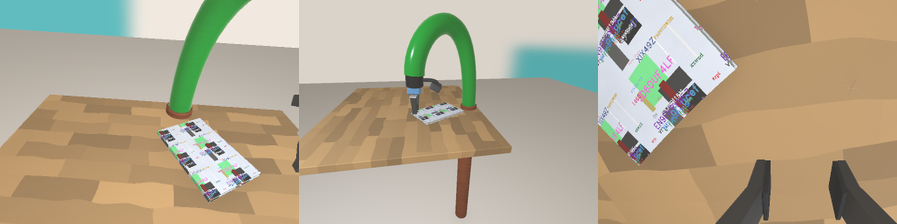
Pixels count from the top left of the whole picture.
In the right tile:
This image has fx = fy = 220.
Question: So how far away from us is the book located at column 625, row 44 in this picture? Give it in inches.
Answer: 6.8

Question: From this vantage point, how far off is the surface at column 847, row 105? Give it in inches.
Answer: 7.0

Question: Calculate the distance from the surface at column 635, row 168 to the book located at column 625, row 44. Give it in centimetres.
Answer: 15.0

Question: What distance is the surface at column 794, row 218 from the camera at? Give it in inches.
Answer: 9.6

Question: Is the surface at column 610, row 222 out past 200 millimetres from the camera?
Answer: Yes.

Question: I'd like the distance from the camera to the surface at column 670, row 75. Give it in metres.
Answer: 0.179

